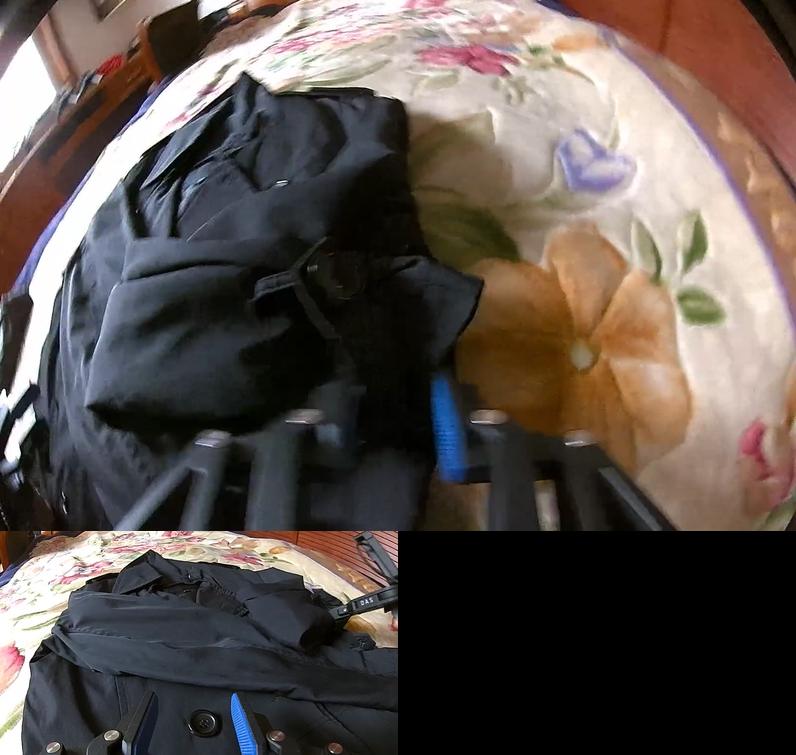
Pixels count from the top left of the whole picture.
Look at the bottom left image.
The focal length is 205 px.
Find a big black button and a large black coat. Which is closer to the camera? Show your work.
Big black button: at (205, 722), depth: about 15.3 cm
Large black coat: at (200, 650), depth: about 21.9 cm
Comparison: 15.3 < 21.9
Closer to the camera: big black button
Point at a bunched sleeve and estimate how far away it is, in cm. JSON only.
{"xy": [292, 614], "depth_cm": 22.6}
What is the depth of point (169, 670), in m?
0.20
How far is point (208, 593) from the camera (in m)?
0.34
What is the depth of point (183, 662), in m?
0.21
